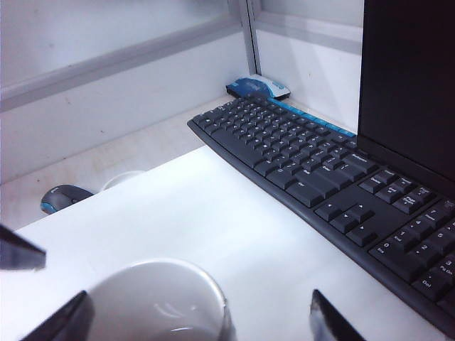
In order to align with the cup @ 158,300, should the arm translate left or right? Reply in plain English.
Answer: To center on the cup @ 158,300, the arm must translate left.
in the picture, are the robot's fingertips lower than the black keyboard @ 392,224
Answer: Yes.
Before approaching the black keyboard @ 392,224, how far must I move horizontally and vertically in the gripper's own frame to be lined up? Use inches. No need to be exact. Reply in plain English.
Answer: In the tool frame, pointing the fingers straight at the black keyboard @ 392,224 calls for a shift of 6 inches to the right and 4 inches down.
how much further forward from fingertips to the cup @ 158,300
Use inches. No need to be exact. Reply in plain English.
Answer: The forward offset of the cup @ 158,300 from the gripper's fingertips along the gripper's axis is 2 inches.
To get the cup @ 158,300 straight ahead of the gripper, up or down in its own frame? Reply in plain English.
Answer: To aim directly at the cup @ 158,300, the end effector must shift, in its own frame, down.
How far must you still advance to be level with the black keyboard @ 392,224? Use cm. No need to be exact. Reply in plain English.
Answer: The fingertips would draw even with the black keyboard @ 392,224 after a forward move of 15 centimeters.
